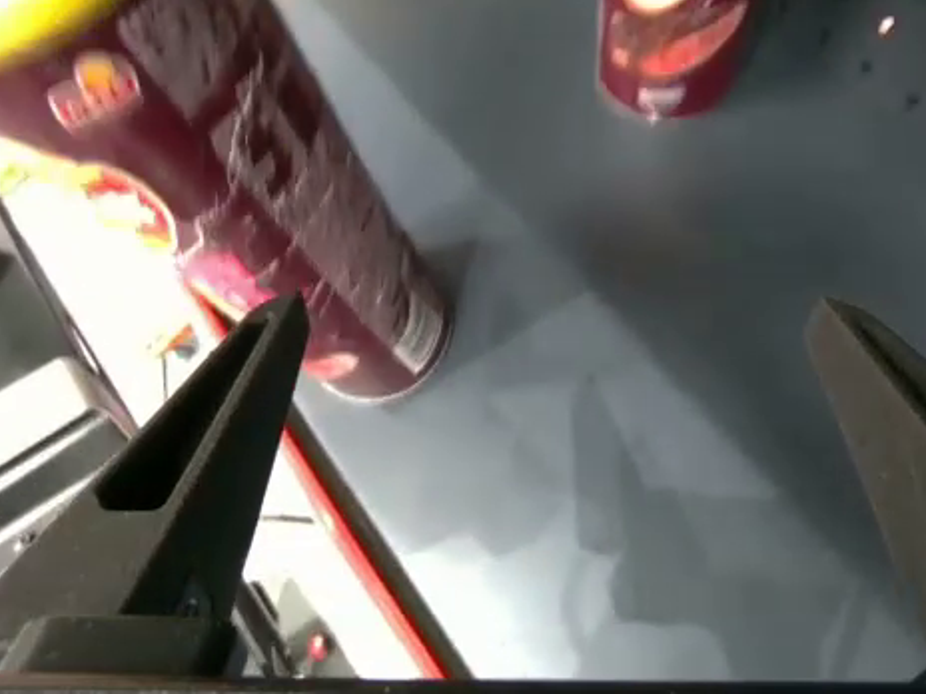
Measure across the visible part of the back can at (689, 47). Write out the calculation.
Real size ~ 6.3 cm
Opposite edges: (599, 47), (743, 47)
Size in the image = 743 - 599 = 144 px
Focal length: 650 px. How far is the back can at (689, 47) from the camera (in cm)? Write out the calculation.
Distance = focal length * real size / size in the image = 650 * 6.3 / 144 = 28.4 cm
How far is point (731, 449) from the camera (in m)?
0.263
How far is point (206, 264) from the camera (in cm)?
16.6
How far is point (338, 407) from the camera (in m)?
0.297
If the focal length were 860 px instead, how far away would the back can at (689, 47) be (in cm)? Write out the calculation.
Distance = focal length * real size / size in the image = 860 * 6.3 / 144 = 37.6 cm
